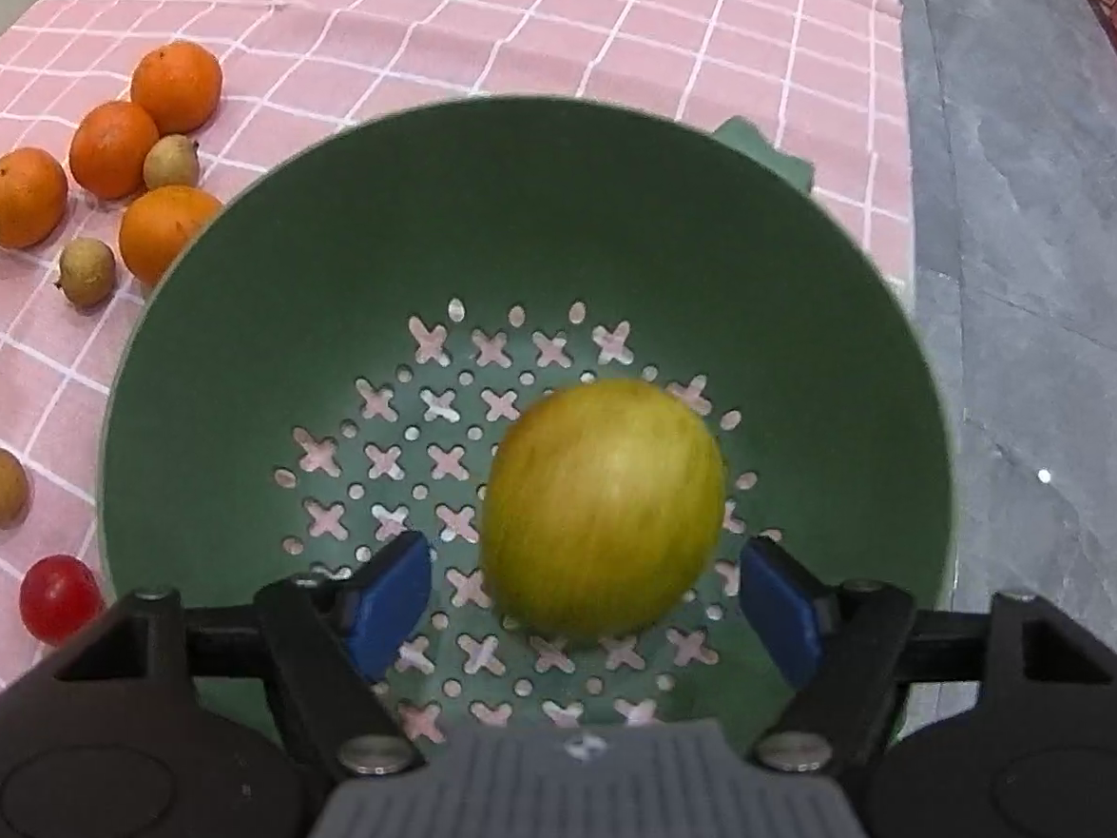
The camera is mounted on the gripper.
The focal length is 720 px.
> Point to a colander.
(218,328)
